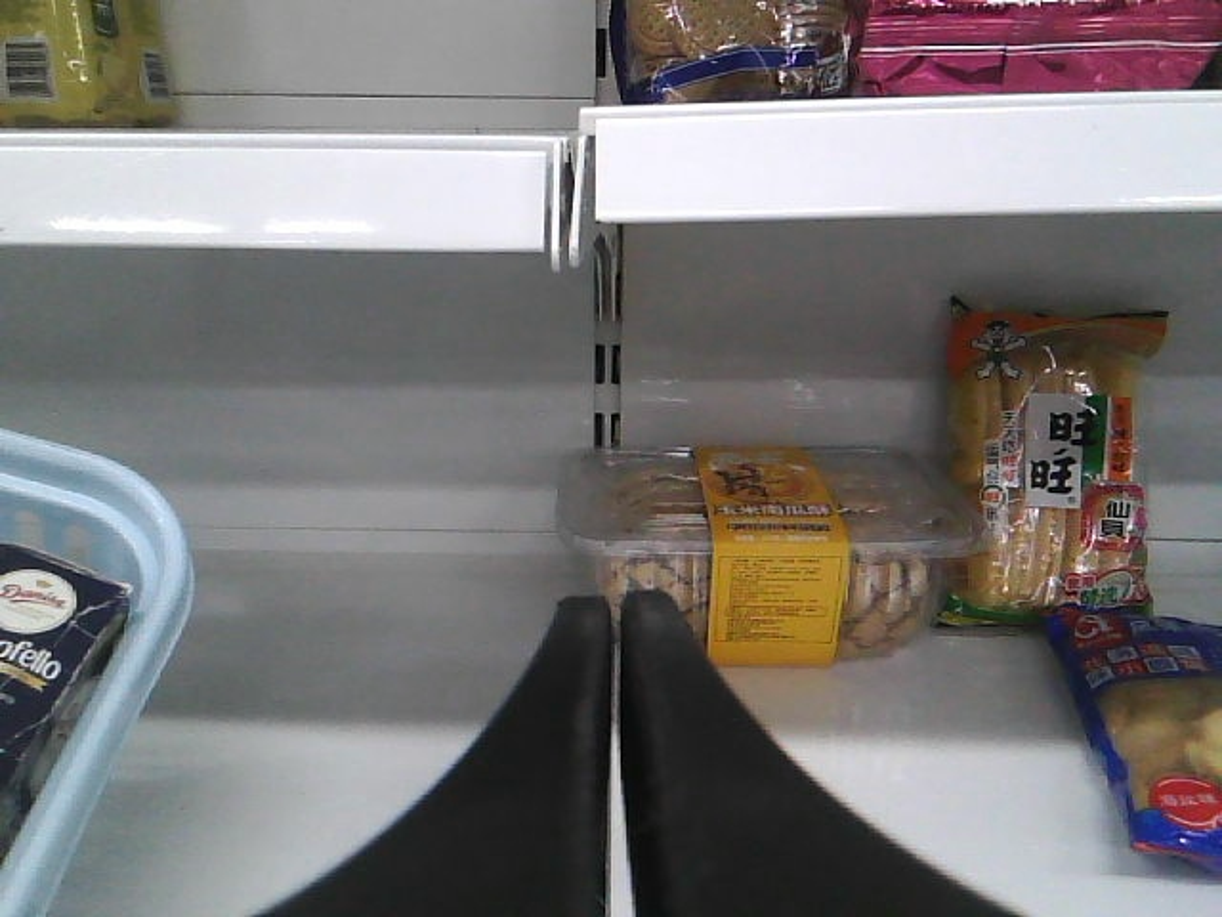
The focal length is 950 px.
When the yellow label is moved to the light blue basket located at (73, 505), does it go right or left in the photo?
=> left
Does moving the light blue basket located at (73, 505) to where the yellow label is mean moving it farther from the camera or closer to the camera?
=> farther
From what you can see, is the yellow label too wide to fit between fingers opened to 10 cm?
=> no
